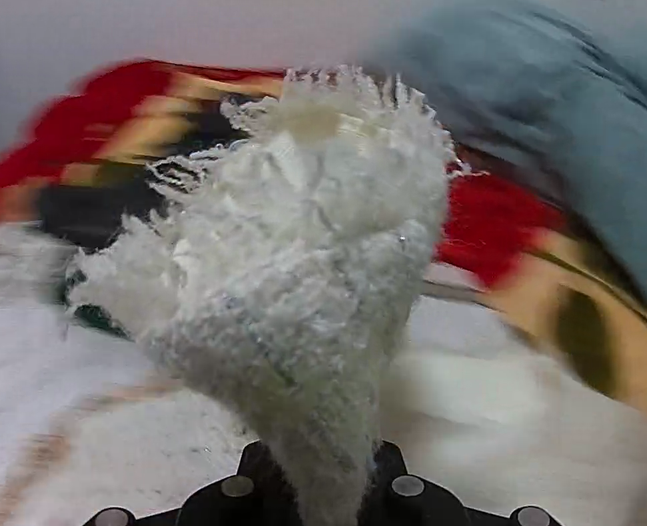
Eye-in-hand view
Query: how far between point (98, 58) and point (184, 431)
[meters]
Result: 1.147
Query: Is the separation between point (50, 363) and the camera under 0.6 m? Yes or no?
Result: Yes
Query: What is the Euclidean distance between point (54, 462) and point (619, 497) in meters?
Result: 0.516
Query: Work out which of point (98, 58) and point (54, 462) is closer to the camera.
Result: point (54, 462)
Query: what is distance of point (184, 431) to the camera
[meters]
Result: 0.307
